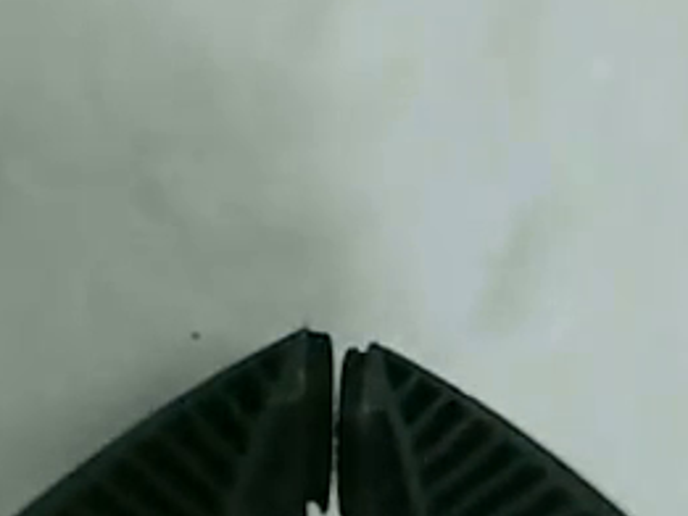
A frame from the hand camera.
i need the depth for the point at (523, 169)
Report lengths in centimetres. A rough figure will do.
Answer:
13 centimetres
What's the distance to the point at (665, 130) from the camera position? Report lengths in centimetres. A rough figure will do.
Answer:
13 centimetres
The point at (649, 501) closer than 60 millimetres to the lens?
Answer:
no
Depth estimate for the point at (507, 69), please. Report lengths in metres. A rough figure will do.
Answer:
0.13 metres
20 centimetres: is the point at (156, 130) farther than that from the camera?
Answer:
no
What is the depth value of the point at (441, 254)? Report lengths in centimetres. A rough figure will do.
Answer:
13 centimetres
